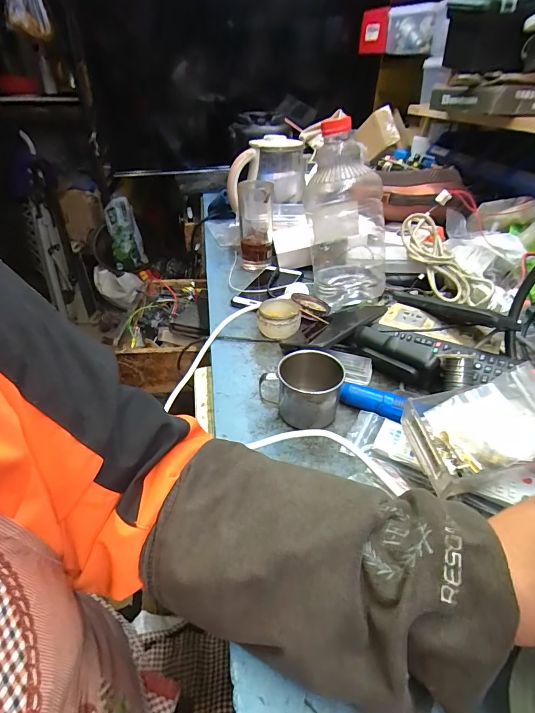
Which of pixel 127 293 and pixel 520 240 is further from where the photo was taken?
pixel 127 293

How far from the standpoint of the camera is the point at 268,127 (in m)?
1.03

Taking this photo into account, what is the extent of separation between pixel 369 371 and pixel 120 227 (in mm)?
1846

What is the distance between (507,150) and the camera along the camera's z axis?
72.0cm

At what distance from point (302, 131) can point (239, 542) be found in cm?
122.4

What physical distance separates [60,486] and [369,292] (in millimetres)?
524

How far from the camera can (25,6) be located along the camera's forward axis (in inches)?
52.44

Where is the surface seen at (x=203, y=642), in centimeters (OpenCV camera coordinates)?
(-7.7, 34.4, 45.0)

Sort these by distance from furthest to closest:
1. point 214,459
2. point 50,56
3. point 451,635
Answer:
point 50,56
point 214,459
point 451,635

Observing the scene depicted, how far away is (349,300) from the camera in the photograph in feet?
2.01

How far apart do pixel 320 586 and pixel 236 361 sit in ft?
1.09

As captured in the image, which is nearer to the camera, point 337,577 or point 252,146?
point 337,577

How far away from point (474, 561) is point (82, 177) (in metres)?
2.26

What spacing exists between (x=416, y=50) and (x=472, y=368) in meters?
0.84

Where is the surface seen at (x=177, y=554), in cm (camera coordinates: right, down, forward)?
(-5.6, 12.3, 23.3)

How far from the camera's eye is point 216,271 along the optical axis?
0.73 metres

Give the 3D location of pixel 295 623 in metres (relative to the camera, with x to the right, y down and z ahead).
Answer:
(0.015, 0.145, 0.203)

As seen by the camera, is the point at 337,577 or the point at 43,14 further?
the point at 43,14

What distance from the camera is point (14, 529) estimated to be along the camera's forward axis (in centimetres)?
18.7

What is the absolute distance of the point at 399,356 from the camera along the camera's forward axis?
0.44 m

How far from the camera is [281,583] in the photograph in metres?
0.21

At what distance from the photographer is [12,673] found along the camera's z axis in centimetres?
16.1

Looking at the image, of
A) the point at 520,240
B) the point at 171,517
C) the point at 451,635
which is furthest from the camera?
the point at 520,240
